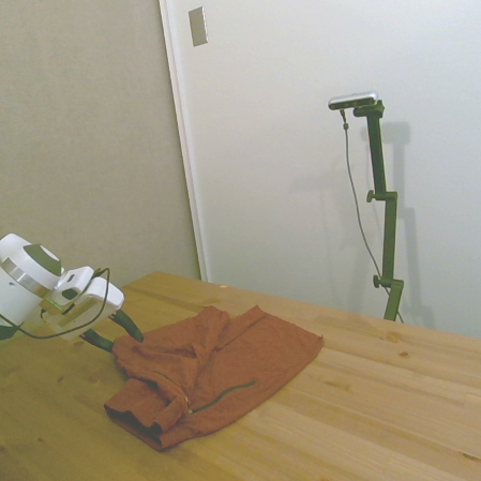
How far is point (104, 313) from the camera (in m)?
0.87
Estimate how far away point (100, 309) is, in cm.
86.2
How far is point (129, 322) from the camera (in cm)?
90.2
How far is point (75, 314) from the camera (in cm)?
88.9
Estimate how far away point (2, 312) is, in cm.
71.7
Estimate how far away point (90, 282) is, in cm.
84.9
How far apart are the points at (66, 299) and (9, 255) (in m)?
0.14
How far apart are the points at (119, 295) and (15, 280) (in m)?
0.20
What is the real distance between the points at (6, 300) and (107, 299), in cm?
18.4
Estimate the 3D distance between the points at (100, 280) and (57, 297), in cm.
8.7
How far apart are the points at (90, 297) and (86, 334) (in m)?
0.13
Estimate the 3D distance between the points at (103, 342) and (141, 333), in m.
0.10
